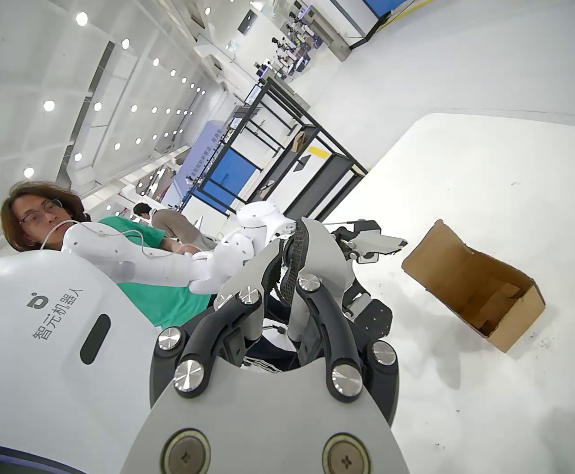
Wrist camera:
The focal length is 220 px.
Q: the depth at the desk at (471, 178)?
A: About 1.4 ft
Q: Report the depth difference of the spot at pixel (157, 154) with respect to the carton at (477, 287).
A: About 15.9 ft
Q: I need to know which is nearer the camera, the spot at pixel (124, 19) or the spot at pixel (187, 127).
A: The spot at pixel (124, 19)
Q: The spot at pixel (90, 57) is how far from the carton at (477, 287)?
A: About 16.7 ft
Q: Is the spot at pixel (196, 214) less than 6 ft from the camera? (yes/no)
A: No
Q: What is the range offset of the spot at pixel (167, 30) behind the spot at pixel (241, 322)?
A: About 12.4 ft
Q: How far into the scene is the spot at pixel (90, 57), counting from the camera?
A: About 9.5 ft
